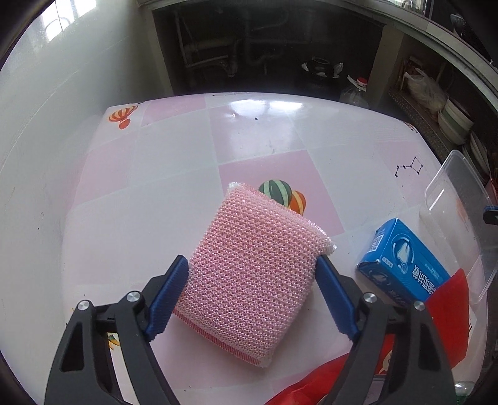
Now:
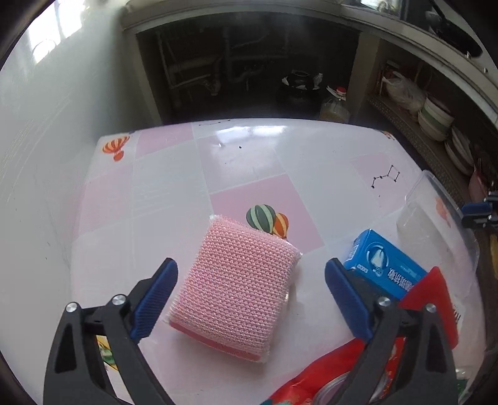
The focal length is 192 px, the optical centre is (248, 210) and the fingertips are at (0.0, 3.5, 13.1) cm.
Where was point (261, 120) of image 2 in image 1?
[279, 95]
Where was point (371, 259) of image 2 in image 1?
[397, 253]
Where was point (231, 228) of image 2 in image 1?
[252, 202]
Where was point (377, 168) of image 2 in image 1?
[400, 158]
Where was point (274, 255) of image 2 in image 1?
[298, 240]
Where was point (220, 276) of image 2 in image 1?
[229, 262]
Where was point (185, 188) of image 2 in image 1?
[193, 157]
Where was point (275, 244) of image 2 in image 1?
[300, 226]
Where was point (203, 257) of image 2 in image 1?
[212, 236]
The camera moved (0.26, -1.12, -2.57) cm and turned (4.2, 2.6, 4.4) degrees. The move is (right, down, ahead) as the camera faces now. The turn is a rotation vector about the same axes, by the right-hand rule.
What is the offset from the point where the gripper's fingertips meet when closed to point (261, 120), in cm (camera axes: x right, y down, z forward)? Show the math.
Match in image 1: (279, 95)
Lens distortion: too large to triangulate
Estimated depth ≈ 29.3 cm
Right of the camera ≈ 2.2 cm
Down from the camera ≈ -14.9 cm
From the fingertips = (right, down, depth) - fingertips = (2.2, -14.9, 29.3) - (0.0, 3.5, 13.1) = (2.2, -18.4, 16.2) cm
If I closed now, would that point be between the fingertips? no
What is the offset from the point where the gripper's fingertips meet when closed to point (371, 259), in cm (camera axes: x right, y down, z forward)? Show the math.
Match in image 1: (397, 253)
Lens distortion: too large to triangulate
Estimated depth ≈ 14.0 cm
Right of the camera ≈ 10.8 cm
Down from the camera ≈ 4.3 cm
From the fingertips = (right, down, depth) - fingertips = (10.8, 4.3, 14.0) - (0.0, 3.5, 13.1) = (10.8, 0.8, 0.9) cm
If I closed now, would that point be between the fingertips? no
